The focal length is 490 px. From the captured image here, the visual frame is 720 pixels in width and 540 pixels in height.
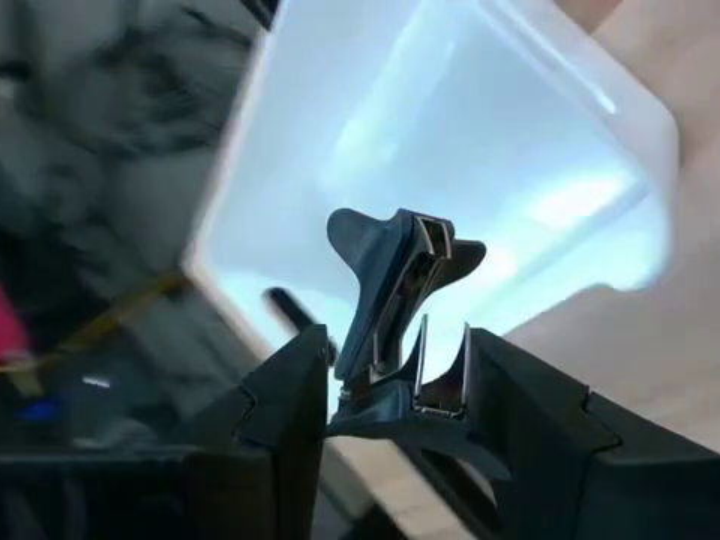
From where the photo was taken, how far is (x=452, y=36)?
0.210 metres

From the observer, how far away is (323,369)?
3.48 inches

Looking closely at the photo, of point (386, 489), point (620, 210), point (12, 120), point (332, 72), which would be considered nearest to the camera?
point (620, 210)

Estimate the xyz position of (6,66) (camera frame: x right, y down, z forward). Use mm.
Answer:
(-1786, -1027, 2409)

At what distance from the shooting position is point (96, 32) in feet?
6.329

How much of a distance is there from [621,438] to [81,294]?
11.043ft

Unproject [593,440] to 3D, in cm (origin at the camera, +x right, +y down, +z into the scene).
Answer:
(2.9, 2.1, 6.1)

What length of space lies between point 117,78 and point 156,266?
38.20 inches

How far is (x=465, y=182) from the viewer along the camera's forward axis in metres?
0.238

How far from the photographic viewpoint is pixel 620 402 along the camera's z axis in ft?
0.784

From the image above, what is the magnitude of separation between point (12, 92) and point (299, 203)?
10.890 feet

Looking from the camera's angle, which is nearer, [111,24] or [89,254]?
[111,24]

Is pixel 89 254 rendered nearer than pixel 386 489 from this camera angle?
No

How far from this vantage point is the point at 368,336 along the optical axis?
0.373ft

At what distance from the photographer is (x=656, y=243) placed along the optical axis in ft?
0.641

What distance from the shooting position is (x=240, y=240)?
0.259m

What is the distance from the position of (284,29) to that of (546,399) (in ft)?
0.465

